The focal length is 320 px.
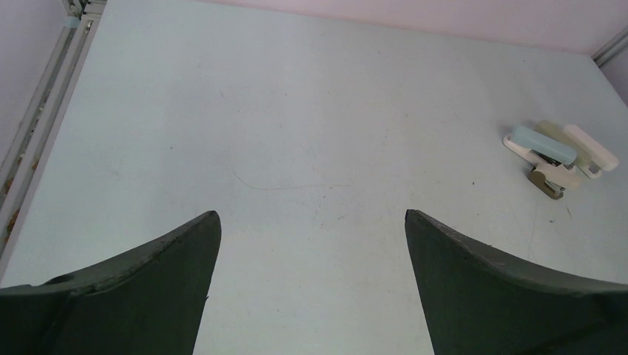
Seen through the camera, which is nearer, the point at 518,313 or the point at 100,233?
the point at 518,313

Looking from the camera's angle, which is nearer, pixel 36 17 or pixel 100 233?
pixel 100 233

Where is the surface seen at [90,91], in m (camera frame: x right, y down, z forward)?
(-0.322, -0.124, 0.458)

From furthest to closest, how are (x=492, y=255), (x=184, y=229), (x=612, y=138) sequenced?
(x=612, y=138) → (x=184, y=229) → (x=492, y=255)

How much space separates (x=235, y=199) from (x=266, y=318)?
6.04 inches

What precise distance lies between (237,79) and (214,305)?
13.69 inches

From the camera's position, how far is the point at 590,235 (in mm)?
517

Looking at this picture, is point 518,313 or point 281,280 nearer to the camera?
point 518,313

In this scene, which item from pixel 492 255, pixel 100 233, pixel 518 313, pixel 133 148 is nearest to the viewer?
pixel 518 313

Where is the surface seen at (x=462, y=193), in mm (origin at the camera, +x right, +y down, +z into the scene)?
(236, 26, 505)

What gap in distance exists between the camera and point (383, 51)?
636 millimetres

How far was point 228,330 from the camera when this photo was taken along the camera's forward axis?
349 mm

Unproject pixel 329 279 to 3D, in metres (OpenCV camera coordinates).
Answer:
(0.019, 0.128, 0.397)

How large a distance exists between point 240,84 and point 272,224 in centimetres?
24.4

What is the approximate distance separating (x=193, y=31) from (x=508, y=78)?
2.119ft

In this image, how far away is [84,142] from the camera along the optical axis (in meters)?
0.419

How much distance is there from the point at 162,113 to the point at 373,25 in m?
0.463

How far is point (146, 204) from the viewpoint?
397 mm

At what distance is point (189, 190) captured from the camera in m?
0.417

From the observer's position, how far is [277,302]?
37.3 centimetres

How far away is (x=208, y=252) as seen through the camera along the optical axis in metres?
0.131

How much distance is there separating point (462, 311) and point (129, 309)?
0.089 meters

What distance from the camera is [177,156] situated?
1.433 feet
